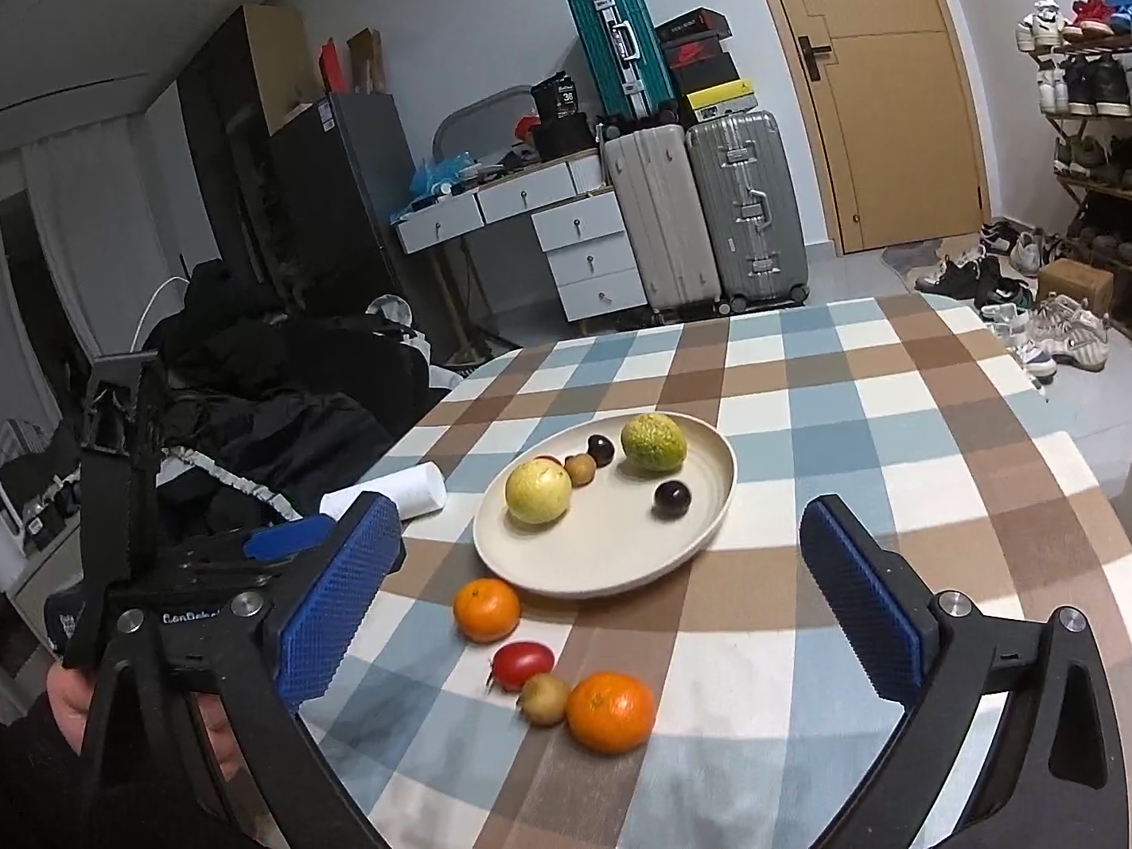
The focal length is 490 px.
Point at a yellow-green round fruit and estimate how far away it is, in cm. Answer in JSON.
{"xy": [655, 441], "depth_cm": 35.7}
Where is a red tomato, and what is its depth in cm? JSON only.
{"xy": [522, 660], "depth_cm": 22.5}
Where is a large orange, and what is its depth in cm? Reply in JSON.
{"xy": [610, 710], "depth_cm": 17.6}
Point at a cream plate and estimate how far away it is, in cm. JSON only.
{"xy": [606, 545], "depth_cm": 32.0}
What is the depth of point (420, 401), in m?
0.93
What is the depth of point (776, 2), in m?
1.64
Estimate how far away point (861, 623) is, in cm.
7.6
